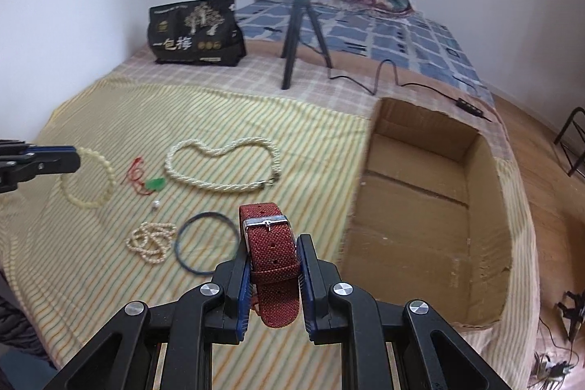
[request] If the image centre were the origin and the x-axis pointed right, would the black bag seen at (198, 32)'s x value be negative or positive?
[reply] negative
[request] With only a small cloth at hand, which would be easier to cover completely, the black bag seen at (198, 32) or the red watch?
[reply] the red watch
[request] After flipping this image so top swaps with bottom, is the black bag seen at (198, 32) on the right or left?
[reply] left
[request] If someone subtracted the length of the black bag seen at (198, 32) from the length of the red watch and got a positive number, did they make an error?
[reply] yes
